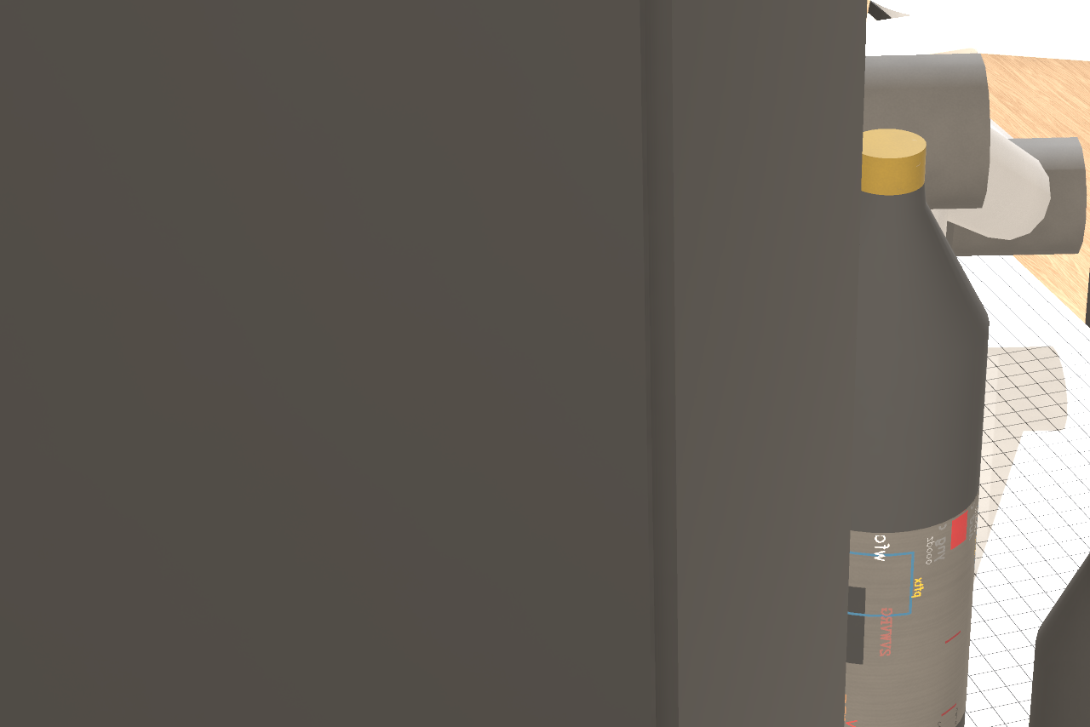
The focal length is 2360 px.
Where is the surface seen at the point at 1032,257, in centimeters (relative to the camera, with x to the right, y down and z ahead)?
(73.8, -16.0, 357.6)

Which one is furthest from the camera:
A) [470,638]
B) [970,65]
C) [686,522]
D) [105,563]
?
[970,65]

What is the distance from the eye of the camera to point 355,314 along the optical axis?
0.725 meters

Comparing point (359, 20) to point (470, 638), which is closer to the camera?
point (359, 20)

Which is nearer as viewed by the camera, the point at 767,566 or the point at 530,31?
the point at 530,31

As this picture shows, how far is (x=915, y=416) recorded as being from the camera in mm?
953

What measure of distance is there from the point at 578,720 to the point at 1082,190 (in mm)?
732

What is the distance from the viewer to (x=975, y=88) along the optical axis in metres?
1.045

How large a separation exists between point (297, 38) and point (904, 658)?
45.1 cm

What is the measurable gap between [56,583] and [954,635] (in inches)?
15.56

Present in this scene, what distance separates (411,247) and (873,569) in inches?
14.00

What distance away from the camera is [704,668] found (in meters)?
0.759

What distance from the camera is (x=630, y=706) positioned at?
0.747m

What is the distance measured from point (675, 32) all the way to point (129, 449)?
262 mm

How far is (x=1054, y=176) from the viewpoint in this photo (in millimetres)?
1391

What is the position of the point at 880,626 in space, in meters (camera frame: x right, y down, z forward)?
(0.142, 0.111, 1.001)

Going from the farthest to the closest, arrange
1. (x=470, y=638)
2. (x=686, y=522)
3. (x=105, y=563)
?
(x=105, y=563)
(x=470, y=638)
(x=686, y=522)

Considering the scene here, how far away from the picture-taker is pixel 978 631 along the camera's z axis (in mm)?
1181

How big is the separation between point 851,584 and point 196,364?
1.136 ft

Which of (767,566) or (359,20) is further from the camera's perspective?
(767,566)

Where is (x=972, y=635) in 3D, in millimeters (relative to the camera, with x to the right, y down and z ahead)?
(213, 136, 1178)

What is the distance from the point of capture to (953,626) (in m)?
1.017

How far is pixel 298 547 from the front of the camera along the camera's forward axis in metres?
0.780
